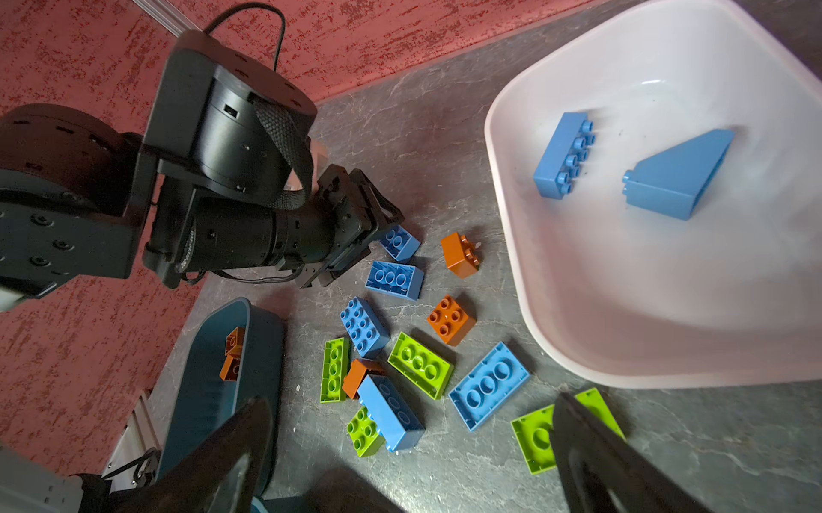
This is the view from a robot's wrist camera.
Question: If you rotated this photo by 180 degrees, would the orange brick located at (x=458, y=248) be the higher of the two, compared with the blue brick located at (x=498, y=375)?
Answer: no

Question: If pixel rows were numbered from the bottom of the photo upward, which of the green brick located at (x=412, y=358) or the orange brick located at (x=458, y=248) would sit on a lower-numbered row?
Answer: the green brick

